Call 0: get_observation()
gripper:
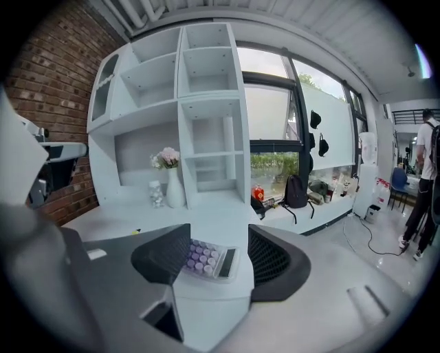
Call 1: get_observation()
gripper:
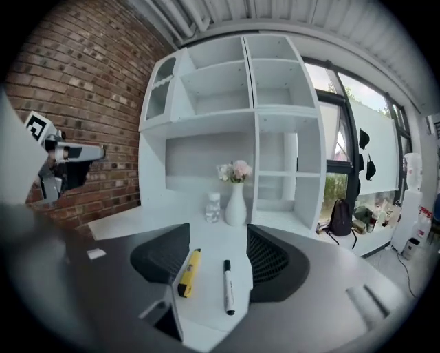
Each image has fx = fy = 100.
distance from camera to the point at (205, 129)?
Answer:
0.617 metres
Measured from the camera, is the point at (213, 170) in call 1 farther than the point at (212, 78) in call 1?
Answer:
yes
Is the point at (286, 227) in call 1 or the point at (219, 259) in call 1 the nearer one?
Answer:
the point at (219, 259) in call 1
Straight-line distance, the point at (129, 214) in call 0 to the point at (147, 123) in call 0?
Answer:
0.568 metres
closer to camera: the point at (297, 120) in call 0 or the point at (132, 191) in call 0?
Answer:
the point at (132, 191) in call 0
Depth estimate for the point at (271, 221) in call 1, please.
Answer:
0.455 metres
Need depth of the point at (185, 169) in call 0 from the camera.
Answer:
0.444 metres
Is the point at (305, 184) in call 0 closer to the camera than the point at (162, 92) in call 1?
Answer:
no
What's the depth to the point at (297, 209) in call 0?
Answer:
0.949 metres
